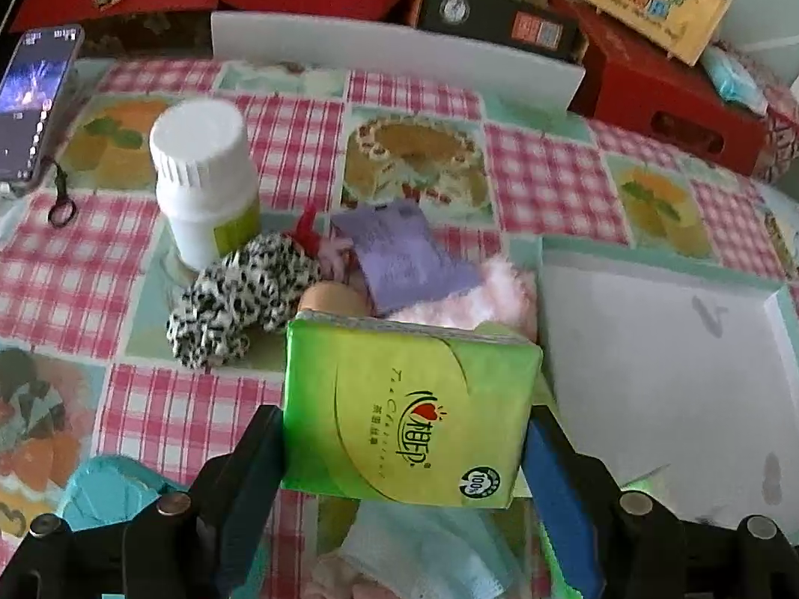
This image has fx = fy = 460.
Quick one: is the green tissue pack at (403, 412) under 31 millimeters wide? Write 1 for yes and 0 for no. 0
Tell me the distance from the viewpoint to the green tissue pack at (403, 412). 108 millimeters
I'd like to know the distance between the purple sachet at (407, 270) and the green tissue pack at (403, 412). 154 millimeters
